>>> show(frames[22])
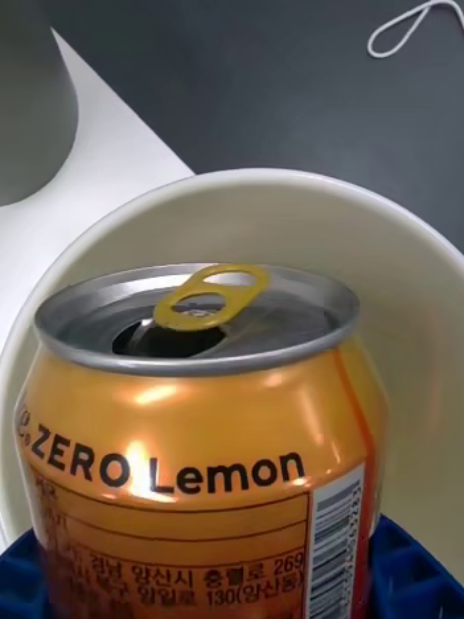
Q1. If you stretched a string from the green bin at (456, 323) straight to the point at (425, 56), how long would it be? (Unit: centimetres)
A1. 40.0 cm.

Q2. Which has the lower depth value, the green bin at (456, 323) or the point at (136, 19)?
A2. The green bin at (456, 323).

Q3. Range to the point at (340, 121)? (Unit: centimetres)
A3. 50.0 cm.

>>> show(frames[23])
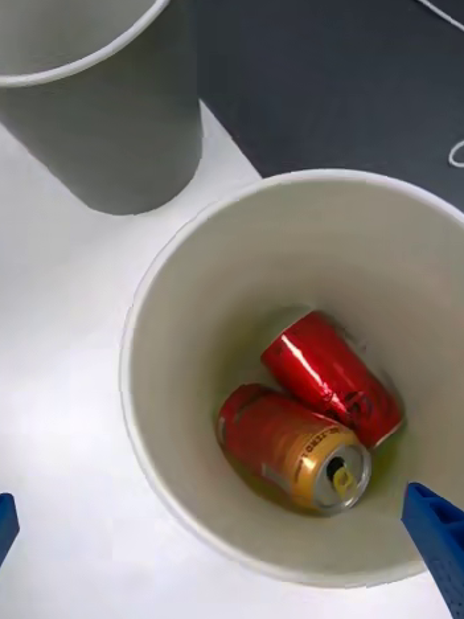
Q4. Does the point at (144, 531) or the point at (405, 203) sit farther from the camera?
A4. The point at (144, 531).

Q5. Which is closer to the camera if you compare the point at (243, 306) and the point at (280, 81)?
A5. The point at (243, 306).

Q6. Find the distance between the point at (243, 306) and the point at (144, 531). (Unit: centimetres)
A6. 23.1 cm.

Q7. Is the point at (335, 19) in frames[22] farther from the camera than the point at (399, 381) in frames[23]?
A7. Yes.

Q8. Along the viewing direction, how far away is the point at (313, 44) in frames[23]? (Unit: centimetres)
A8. 130.4 cm.

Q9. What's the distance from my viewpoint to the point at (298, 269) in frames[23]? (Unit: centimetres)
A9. 37.7 cm.

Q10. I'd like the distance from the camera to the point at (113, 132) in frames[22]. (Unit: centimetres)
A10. 45.5 cm.

